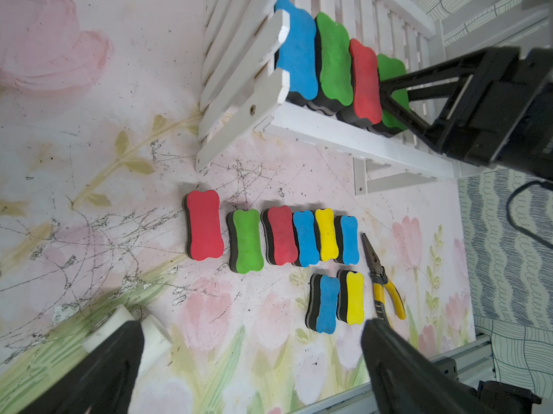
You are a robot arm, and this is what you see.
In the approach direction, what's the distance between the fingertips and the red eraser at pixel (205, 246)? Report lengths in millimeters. 141 mm
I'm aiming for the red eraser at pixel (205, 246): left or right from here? Left
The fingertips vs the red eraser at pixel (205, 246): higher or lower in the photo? Lower
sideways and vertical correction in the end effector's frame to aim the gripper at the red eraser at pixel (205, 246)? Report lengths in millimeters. Left by 51 mm, down by 66 mm
